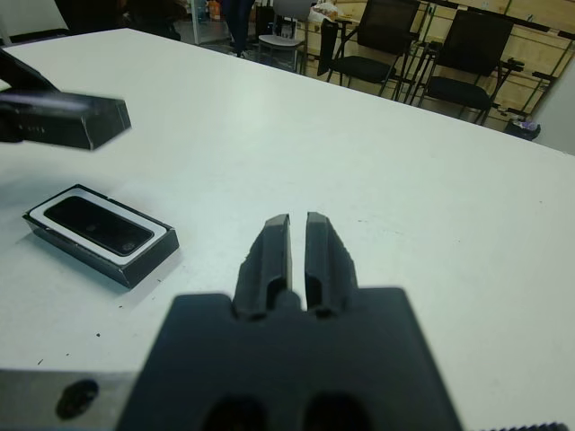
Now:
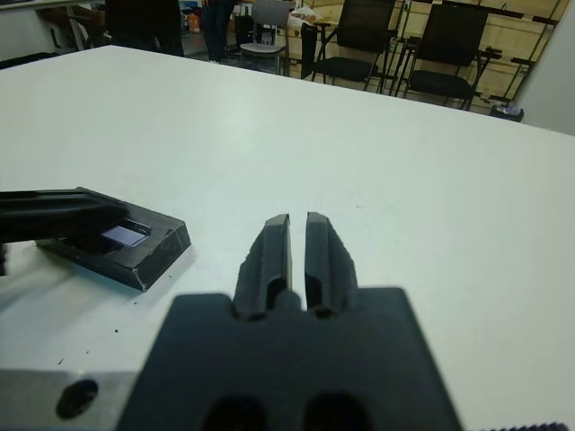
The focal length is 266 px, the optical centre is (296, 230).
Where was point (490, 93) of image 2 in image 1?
[508, 106]
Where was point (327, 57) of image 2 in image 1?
[346, 55]
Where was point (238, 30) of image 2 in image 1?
[258, 20]
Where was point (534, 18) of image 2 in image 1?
[559, 33]
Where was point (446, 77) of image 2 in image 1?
[465, 86]
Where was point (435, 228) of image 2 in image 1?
[435, 249]
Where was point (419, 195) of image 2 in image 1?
[422, 212]
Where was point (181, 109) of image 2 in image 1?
[190, 102]
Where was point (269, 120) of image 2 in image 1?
[278, 120]
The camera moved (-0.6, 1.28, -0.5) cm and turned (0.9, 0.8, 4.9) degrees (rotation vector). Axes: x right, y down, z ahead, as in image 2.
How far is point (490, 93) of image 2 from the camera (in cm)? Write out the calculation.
Match in image 1: (508, 106)
Lens distortion: small
Corrected for the turn = (508, 106) rotated by (-0.9, -0.8, -4.9) degrees = (489, 95)
Disparity in y = 95 − 93 = 2 px, too small to triangulate
Depth ≈ 220.6 cm
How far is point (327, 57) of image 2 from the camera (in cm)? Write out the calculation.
Match in image 1: (346, 55)
Lens distortion: small
Corrected for the turn = (346, 55) rotated by (-0.9, -0.8, -4.9) degrees = (327, 58)
Disparity in y = 58 − 57 = 1 px, too small to triangulate
Depth ≈ 239.9 cm
